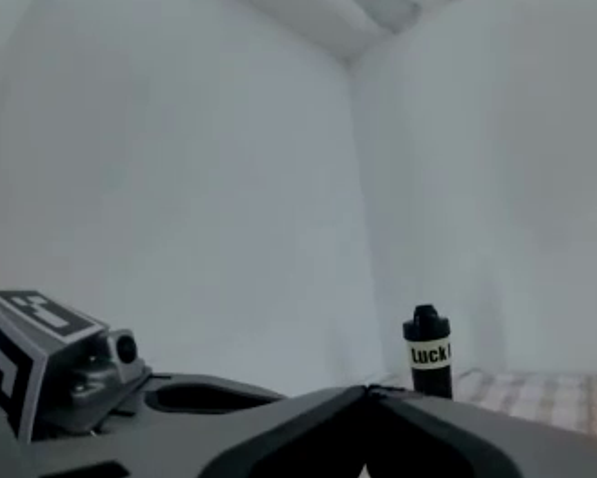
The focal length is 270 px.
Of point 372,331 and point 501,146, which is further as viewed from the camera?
point 372,331

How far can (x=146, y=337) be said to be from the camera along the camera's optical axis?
0.471 meters

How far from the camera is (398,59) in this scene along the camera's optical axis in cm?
76.9

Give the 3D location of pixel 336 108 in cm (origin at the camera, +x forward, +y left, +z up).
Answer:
(87.8, -11.5, 44.5)

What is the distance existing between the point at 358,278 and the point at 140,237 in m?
0.557

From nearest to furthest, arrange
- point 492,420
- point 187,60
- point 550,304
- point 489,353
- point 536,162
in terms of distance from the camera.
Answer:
1. point 492,420
2. point 550,304
3. point 536,162
4. point 489,353
5. point 187,60

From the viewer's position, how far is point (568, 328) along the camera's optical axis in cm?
38.0

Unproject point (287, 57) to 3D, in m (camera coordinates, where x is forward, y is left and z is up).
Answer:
(0.798, 0.056, 0.573)

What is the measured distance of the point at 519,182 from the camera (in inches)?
19.07

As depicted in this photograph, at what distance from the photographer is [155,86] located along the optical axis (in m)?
0.559

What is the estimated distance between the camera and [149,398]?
0.494 ft

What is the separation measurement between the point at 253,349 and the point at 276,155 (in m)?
0.473

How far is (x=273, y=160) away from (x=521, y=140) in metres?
0.613

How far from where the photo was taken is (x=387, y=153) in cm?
79.1

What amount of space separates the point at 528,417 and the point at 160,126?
35.22 inches

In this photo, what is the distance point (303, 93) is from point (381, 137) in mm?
279

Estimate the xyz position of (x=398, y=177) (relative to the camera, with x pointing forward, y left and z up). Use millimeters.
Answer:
(757, -288, 186)

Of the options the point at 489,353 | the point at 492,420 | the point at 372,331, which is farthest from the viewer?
the point at 372,331

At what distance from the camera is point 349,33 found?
831 millimetres

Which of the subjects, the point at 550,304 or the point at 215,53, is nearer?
the point at 550,304

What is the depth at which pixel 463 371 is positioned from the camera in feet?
1.789

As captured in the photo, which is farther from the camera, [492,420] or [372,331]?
[372,331]

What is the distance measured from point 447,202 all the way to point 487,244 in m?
0.153
